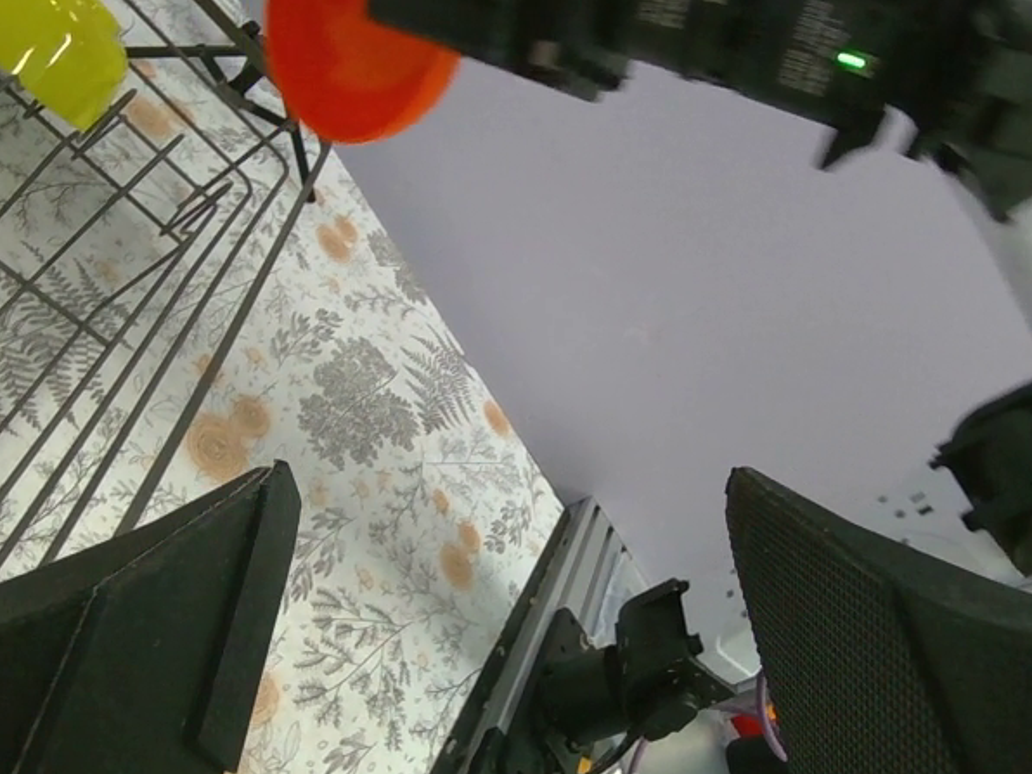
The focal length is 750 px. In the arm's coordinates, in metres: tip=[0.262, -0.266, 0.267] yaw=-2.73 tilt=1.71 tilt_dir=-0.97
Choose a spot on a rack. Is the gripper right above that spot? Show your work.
Rack: at (25, 260)
Where the gripper would land: left of the picture
Offset right in the picture: about -0.099 m (measured in the arm's xy plane; from this camera angle, the point appears right of the landing spot)
Offset up in the picture: about 0.243 m
Picture right, in the arm's axes = (cos(yaw), sin(yaw)) = (cos(-2.73), sin(-2.73)) = (-0.916, -0.400)
Picture up, in the arm's axes = (-sin(yaw), cos(yaw)) = (0.400, -0.916)
Move = offset right * picture right + offset up * picture up = -0.099 * (-0.916, -0.400) + 0.243 * (0.400, -0.916) = (0.188, -0.183) m
Target = tip + move = (0.262, -0.266) + (0.188, -0.183) = (0.450, -0.449) m
Length of the move = sqrt(0.188^2 + (-0.183)^2) = 0.262 m
Lined up (within 0.02 m)? 0.262 >= 0.02, so no
